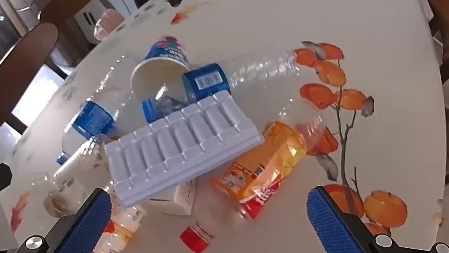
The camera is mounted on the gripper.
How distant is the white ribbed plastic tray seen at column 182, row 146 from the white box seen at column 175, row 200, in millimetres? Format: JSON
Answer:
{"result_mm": 59}
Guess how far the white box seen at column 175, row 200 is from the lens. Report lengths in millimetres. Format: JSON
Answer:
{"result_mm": 249}
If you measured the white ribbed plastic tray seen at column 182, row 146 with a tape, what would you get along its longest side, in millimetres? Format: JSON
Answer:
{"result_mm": 162}
